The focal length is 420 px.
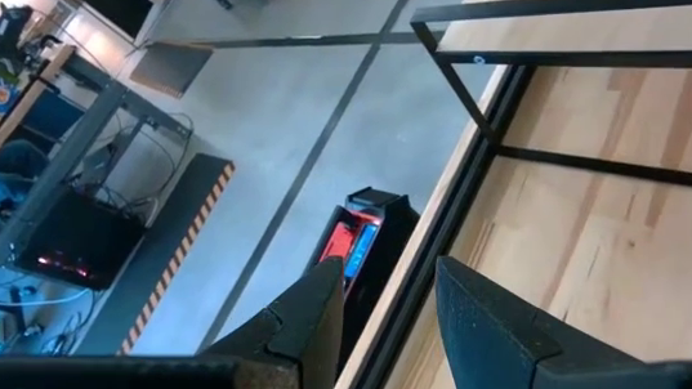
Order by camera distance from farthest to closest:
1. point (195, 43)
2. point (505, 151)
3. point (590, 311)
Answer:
point (195, 43) → point (505, 151) → point (590, 311)

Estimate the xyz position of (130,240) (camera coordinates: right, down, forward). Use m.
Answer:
(-1.360, 0.290, 2.658)

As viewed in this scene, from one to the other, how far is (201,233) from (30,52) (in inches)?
60.12

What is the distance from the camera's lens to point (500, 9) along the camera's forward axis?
22.3 centimetres

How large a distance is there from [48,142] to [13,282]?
3.701ft

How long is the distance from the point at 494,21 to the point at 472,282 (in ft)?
0.771

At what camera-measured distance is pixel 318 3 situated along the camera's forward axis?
107.10 inches

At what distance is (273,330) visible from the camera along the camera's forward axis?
2.61 inches

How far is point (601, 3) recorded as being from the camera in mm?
188

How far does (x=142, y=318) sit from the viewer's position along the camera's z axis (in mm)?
2215

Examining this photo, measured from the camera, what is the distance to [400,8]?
7.091ft

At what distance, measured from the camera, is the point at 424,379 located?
334 mm

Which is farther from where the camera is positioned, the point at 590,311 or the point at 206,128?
the point at 206,128

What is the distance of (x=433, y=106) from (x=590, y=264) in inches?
57.43

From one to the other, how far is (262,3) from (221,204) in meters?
1.820

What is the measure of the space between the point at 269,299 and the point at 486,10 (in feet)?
5.344

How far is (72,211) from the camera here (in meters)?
2.446

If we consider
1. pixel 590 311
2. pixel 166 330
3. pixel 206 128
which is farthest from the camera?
pixel 206 128

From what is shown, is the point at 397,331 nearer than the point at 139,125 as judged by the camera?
Yes

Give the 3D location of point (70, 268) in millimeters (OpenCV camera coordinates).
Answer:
(-1629, 439, 2481)

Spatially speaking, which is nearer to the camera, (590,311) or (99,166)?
(590,311)

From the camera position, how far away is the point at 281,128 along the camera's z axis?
228.4 centimetres

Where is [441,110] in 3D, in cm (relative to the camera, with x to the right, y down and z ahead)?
(38.0, -33.5, 166.0)
